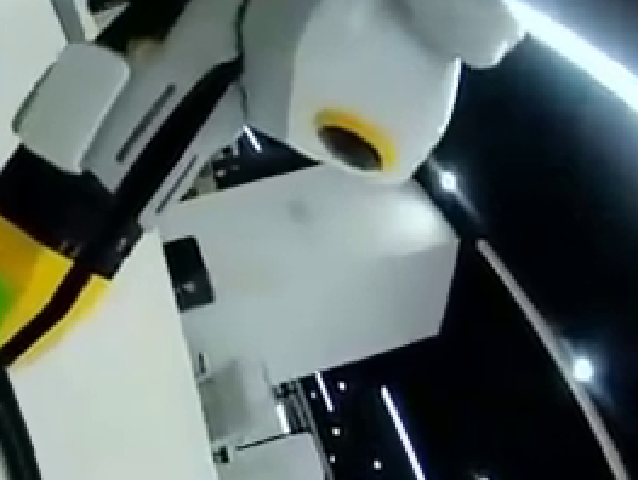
Which one is closer up, the point at x=204, y=357 or the point at x=430, y=221?
=> The point at x=204, y=357 is closer.
Which one is closer up, the point at x=338, y=277 or the point at x=357, y=8?
=> The point at x=357, y=8 is closer.
Which one is closer up, the point at x=263, y=192 or the point at x=597, y=345?
=> The point at x=597, y=345 is closer.
What is the distance between the point at x=338, y=277 and the point at x=204, y=357, measured point to point?
=> Around 0.98 m.
What is the distance between the camera and the point at x=374, y=306?
=> Around 3.57 m.
distance the point at x=263, y=192 and the point at x=374, y=306
=> It comes to 1.10 m.
